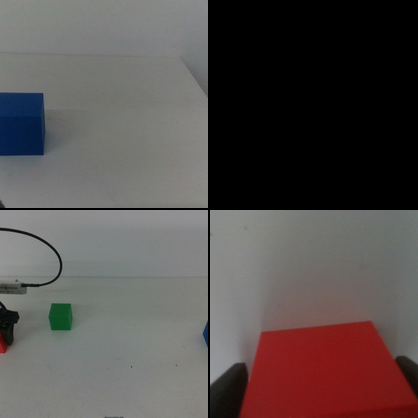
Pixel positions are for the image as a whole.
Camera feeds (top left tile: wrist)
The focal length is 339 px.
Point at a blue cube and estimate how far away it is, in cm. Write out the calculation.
Pixel: (19, 123)
Edge pixels: (17, 93), (17, 155)
Size in pixels = 155 - 93 = 62 px
Actual size ~ 7.0 cm
Depth = focal length * actual size / size in pixels = 339 * 7.0 / 62 = 38.3 cm
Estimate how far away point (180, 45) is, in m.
0.647
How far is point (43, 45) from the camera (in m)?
0.626
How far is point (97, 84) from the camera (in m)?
0.547
